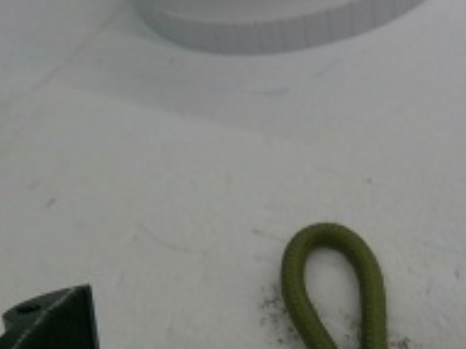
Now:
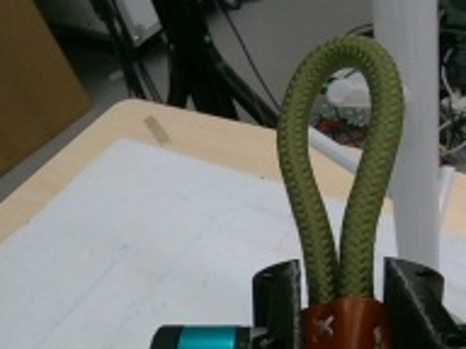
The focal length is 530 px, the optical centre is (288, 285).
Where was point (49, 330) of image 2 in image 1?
out of view
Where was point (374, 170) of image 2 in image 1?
moved
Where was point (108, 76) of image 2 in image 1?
out of view
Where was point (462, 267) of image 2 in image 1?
out of view
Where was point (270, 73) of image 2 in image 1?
out of view
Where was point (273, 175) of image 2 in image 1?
out of view
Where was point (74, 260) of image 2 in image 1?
out of view
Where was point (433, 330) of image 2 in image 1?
on the gripper
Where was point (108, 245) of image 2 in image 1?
out of view
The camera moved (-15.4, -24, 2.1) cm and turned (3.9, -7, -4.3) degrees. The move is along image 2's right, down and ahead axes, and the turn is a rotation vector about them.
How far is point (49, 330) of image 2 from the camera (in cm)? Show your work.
Match in image 1: out of view, so can't triangulate
Depth ≈ 41.3 cm
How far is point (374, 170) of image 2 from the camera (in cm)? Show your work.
Match in image 1: it moved, so can't triangulate
Depth ≈ 10.2 cm
